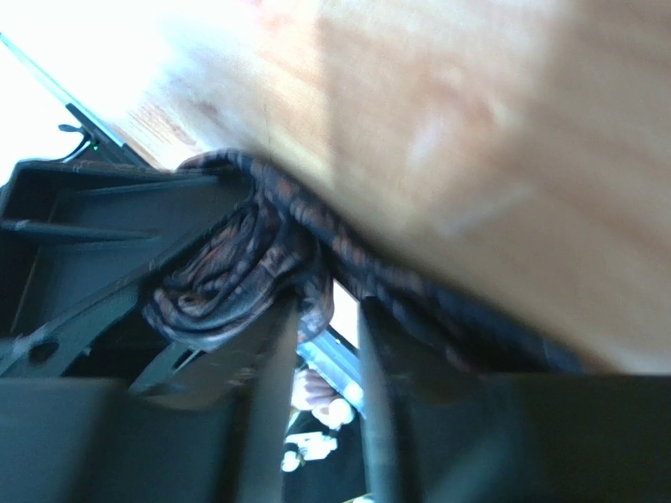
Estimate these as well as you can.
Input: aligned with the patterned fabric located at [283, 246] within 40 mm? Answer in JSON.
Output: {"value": true}
